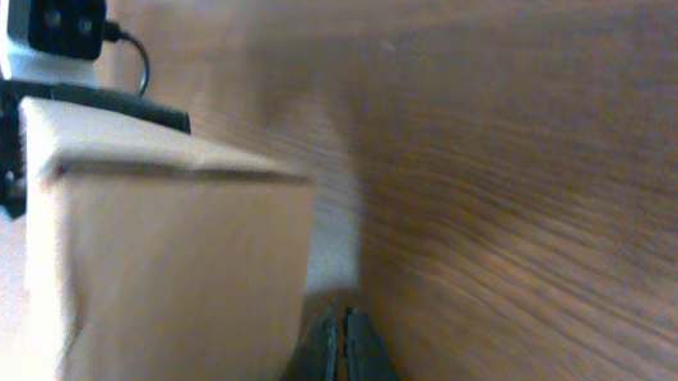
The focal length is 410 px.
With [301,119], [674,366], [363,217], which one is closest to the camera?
[674,366]

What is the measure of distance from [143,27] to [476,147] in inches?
23.69

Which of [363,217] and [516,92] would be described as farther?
[363,217]

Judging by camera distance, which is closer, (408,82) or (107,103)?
(408,82)

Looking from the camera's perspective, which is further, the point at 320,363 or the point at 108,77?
the point at 108,77

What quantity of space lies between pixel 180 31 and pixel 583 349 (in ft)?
1.56

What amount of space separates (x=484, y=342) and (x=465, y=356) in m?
0.01

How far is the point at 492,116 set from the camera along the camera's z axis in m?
0.15

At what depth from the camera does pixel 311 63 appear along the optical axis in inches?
9.83

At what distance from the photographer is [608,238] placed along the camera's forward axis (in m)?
0.12

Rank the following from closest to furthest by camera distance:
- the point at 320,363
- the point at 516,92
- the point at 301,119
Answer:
the point at 320,363 < the point at 516,92 < the point at 301,119

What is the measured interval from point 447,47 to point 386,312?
0.410 feet

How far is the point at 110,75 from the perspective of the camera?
2.508 ft

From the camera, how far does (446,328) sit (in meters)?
0.17

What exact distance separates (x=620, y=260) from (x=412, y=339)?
0.10 m

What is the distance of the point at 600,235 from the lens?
0.413 ft

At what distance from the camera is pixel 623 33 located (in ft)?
0.39

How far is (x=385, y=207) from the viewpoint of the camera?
201 mm

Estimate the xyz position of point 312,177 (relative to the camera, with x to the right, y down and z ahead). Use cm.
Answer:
(-1.6, -0.8, 25.1)

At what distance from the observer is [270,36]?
290 millimetres

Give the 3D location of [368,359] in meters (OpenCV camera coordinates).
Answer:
(0.005, 0.028, 0.069)

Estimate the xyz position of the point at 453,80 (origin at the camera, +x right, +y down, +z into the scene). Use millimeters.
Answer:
(47, -45, 168)

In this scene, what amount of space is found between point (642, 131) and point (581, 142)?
0.055 feet
